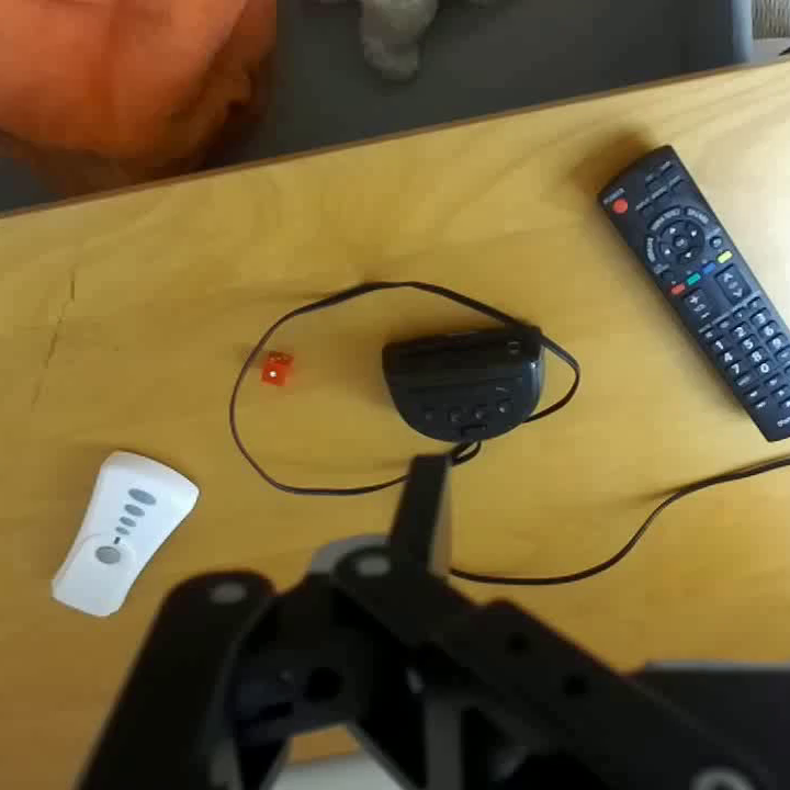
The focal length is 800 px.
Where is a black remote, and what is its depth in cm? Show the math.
Pixel: (719, 296)
Edge pixels: (680, 322), (753, 273)
Size in the image = √((753 − 680)² + (322 − 273)²) = 88 px
Actual size ≈ 5.3 cm
Distance = focal length × actual size / size in the image = 800 × 5.3 / 88 = 48.2 cm
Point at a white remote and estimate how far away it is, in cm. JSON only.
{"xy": [123, 531], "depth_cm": 55.3}
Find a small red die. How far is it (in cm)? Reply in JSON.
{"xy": [277, 368], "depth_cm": 52.3}
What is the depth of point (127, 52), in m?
0.509
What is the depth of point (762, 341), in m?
0.526
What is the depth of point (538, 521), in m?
0.605
